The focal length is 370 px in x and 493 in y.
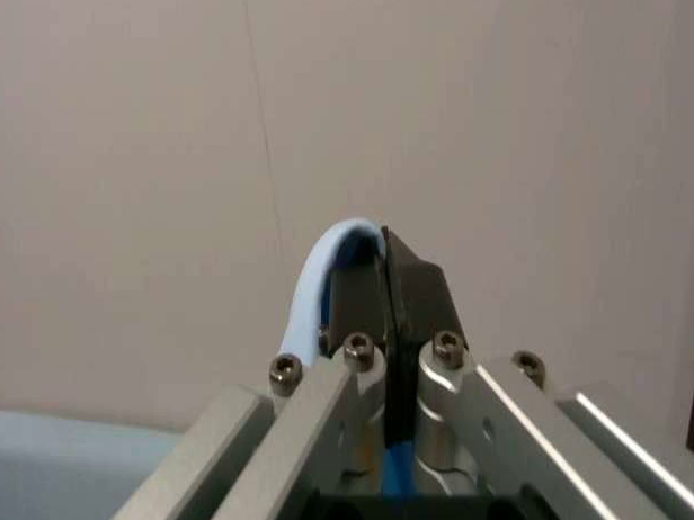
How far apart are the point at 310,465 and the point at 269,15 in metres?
0.69

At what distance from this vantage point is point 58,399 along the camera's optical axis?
1.09 meters

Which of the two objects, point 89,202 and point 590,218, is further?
point 89,202

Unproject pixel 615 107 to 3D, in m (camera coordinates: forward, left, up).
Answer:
(0.546, -0.403, 0.172)

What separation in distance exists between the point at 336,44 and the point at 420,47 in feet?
0.48

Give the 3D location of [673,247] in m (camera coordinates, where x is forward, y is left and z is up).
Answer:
(0.573, -0.514, 0.015)

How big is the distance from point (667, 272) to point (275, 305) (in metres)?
0.71

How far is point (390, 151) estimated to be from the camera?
0.66 m

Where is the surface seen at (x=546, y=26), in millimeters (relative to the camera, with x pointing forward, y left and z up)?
(543, -299, 262)

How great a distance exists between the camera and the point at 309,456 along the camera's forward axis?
65 millimetres

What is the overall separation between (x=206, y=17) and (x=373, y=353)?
0.73 m

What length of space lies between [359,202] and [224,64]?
325 millimetres

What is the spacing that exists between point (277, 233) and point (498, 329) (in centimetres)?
45.6

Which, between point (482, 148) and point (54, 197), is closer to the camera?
point (482, 148)

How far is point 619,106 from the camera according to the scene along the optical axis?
54.4cm

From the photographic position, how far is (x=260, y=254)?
0.78 metres

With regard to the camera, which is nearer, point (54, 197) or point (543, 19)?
point (543, 19)

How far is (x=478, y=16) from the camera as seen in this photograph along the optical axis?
22.23 inches

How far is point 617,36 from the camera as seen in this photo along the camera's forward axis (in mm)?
523

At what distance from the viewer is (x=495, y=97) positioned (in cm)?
58.8

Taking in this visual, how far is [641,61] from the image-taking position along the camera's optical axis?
52.2 centimetres
